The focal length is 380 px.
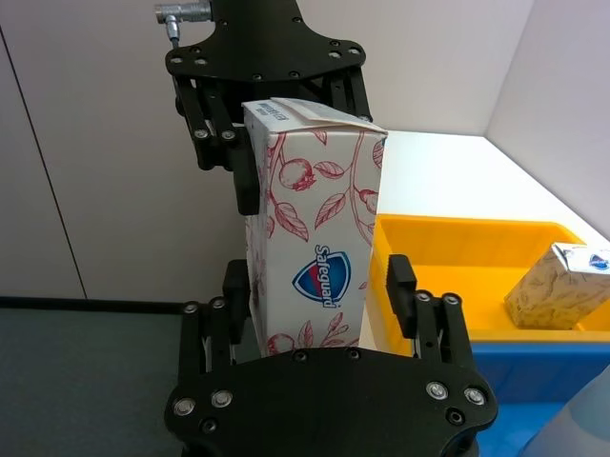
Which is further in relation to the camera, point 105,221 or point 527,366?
point 105,221

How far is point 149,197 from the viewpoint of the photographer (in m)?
0.912

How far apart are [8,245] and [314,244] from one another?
118.0 cm

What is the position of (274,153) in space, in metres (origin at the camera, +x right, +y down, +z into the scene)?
(-0.011, -0.024, 0.123)

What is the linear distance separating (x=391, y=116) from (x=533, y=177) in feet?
1.043

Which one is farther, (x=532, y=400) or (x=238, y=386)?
(x=532, y=400)

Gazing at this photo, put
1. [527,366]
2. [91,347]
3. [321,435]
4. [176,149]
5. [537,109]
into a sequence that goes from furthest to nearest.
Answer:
[91,347] → [176,149] → [537,109] → [527,366] → [321,435]

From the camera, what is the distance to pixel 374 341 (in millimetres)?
365

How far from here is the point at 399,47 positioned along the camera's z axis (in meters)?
0.762

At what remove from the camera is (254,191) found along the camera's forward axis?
0.441 feet

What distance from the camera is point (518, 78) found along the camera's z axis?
761 millimetres

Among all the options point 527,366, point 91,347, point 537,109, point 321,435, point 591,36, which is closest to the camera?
point 321,435

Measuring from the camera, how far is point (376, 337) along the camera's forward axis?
366 millimetres

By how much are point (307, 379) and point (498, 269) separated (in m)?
0.401

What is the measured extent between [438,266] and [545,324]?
0.397 feet

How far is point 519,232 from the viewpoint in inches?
16.55

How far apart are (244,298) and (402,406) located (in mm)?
78

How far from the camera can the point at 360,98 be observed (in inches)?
7.29

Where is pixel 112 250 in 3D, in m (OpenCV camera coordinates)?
(-0.524, 0.066, 1.006)

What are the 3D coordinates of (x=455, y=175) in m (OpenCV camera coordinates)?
(0.279, -0.096, 0.703)

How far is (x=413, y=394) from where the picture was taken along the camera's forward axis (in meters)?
0.106

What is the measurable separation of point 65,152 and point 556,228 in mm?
942

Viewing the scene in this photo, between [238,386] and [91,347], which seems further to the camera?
[91,347]
